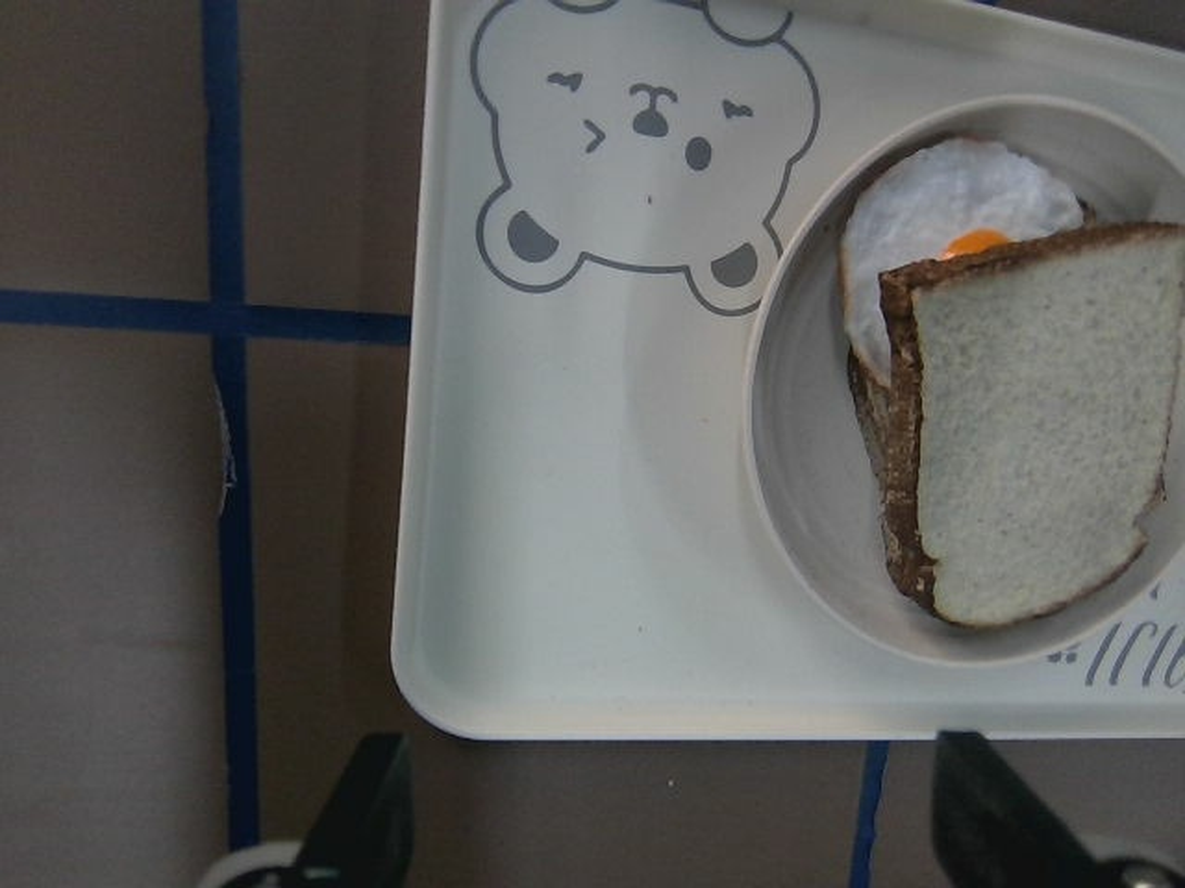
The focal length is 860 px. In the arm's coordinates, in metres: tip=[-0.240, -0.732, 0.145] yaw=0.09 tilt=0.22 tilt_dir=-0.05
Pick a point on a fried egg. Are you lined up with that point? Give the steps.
Fried egg: at (965, 195)
Where the gripper would land: (546, 558)
Gap right in the picture ≈ 0.138 m
Gap up in the picture ≈ 0.118 m
Picture right, in the arm's axes = (cos(yaw), sin(yaw)) = (cos(0.09), sin(0.09)) = (0.996, 0.090)
Picture up, in the arm's axes = (-sin(yaw), cos(yaw)) = (-0.090, 0.996)
Move = gap right × picture right + gap up × picture up = 0.138 × (0.996, 0.090) + 0.118 × (-0.090, 0.996) = (0.127, 0.130) m
Target = tip + move = (-0.240, -0.732) + (0.127, 0.130) = (-0.113, -0.602) m
Distance to move = √(0.127² + 0.130²) = 0.182 m
Lined up (within 0.02 m)? 0.182 ≥ 0.02, so no
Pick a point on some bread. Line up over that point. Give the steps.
Bread: at (1019, 424)
Where the gripper would land: (546, 558)
Gap right in the picture ≈ 0.147 m
Gap up in the picture ≈ 0.045 m
Picture right, in the arm's axes = (cos(yaw), sin(yaw)) = (cos(0.09), sin(0.09)) = (0.996, 0.090)
Picture up, in the arm's axes = (-sin(yaw), cos(yaw)) = (-0.090, 0.996)
Move = gap right × picture right + gap up × picture up = 0.147 × (0.996, 0.090) + 0.045 × (-0.090, 0.996) = (0.142, 0.058) m
Target = tip + move = (-0.240, -0.732) + (0.142, 0.058) = (-0.098, -0.674) m
Distance to move = √(0.142² + 0.058²) = 0.153 m
Lined up before the move (within 0.02 m)? 0.153 ≥ 0.02, so no
